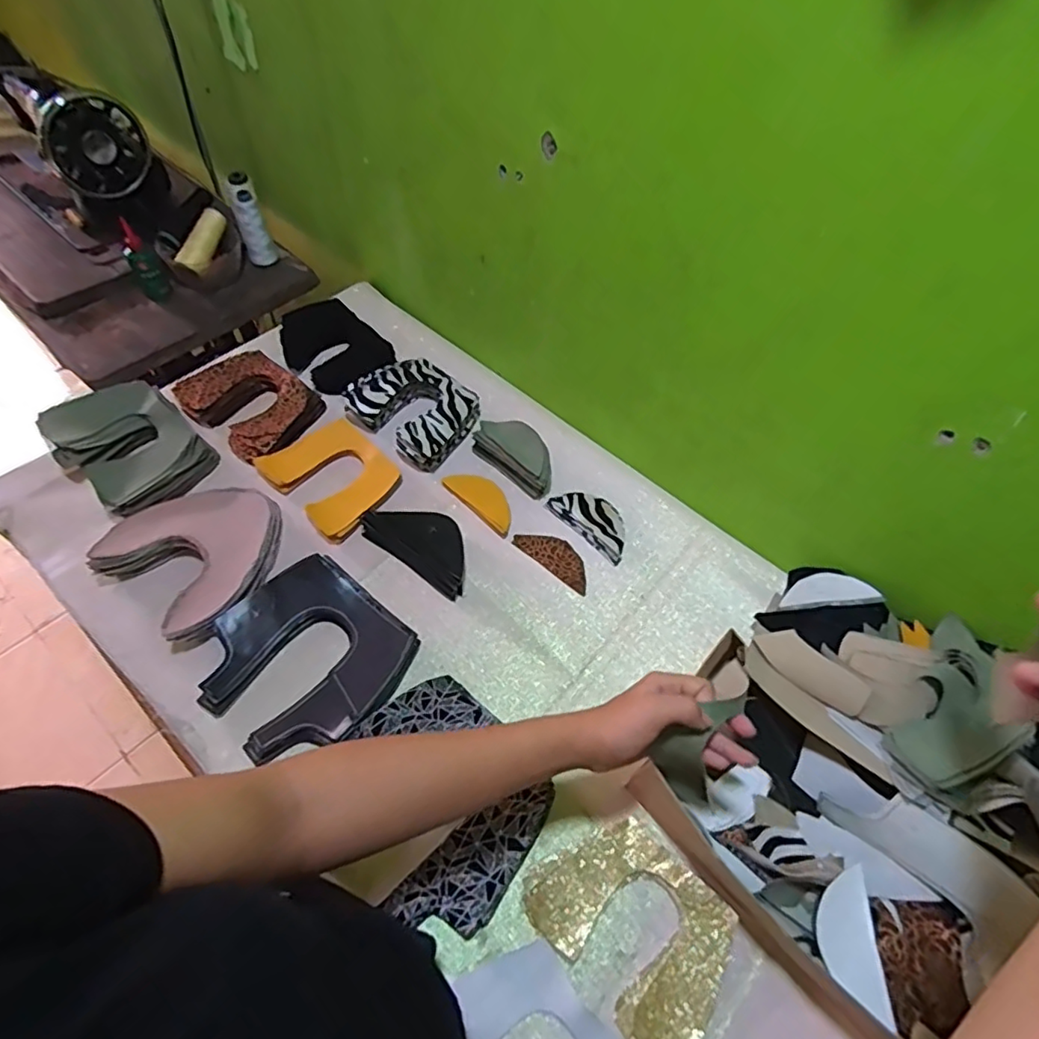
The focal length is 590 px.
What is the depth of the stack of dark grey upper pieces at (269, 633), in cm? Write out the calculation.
Opposite edges: (246, 755), (396, 616)
Actual size ≈ 20.9 cm
Size in pixels = √((396 - 246)² + (755 - 616)²) = 205 px
Depth = focal length · actual size / size in pixels = 590 · 20.9 / 205 = 60.2 cm
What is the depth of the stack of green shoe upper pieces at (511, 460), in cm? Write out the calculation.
Opposite edges: (478, 423), (551, 480)
Actual size ≈ 11.9 cm
Size in pixels = √((551 - 478)² + (480 - 423)²) = 93 px
Depth = focal length · actual size / size in pixels = 590 · 11.9 / 93 = 75.5 cm
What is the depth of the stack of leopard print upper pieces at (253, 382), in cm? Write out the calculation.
Opposite edges: (204, 368), (295, 441)
Actual size ≈ 15.8 cm
Size in pixels = √((295 - 204)² + (441 - 368)²) = 117 px
Depth = focal length · actual size / size in pixels = 590 · 15.8 / 117 = 79.7 cm
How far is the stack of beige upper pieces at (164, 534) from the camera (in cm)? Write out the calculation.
Opposite edges: (161, 626), (281, 511)
Actual size ≈ 18.6 cm
Size in pixels = √((281 - 161)² + (626 - 511)²) = 166 px
Depth = focal length · actual size / size in pixels = 590 · 18.6 / 166 = 66.1 cm
